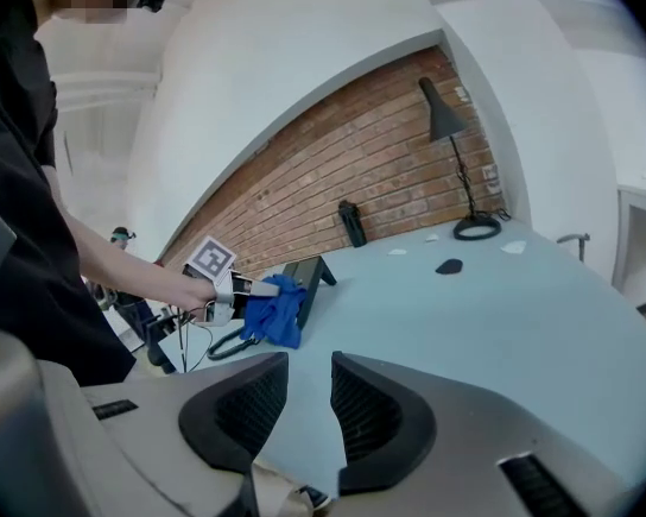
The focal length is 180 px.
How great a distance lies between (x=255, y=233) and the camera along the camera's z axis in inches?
45.19

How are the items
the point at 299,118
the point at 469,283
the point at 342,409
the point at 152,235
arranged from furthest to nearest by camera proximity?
the point at 152,235 → the point at 299,118 → the point at 469,283 → the point at 342,409

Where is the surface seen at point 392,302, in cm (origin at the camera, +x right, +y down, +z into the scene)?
(13.0, 8.2, 32.1)

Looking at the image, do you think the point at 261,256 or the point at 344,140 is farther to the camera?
the point at 261,256

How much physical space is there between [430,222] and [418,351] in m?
0.632

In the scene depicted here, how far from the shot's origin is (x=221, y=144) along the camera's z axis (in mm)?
847

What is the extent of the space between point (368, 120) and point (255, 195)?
74.4 centimetres

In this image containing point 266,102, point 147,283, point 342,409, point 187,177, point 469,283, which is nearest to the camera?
point 342,409

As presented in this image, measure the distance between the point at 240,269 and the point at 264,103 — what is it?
3.788 ft

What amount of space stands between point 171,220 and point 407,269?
2.055 m

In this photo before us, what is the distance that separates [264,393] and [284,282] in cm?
30.9

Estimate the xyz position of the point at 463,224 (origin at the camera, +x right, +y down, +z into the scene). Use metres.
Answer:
(0.457, -0.113, 0.502)

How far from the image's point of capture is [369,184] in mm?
734

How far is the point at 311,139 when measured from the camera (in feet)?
2.501

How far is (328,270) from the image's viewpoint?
478mm

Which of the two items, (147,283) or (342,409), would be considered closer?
(342,409)

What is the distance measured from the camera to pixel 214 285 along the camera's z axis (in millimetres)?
273

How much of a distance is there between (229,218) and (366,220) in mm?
987

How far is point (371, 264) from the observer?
543 millimetres

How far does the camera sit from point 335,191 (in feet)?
2.674

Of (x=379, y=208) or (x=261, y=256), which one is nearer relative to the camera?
(x=379, y=208)

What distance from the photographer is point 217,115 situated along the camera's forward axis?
0.783m

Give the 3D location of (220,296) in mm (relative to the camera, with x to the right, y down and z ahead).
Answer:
(-173, 64, 274)
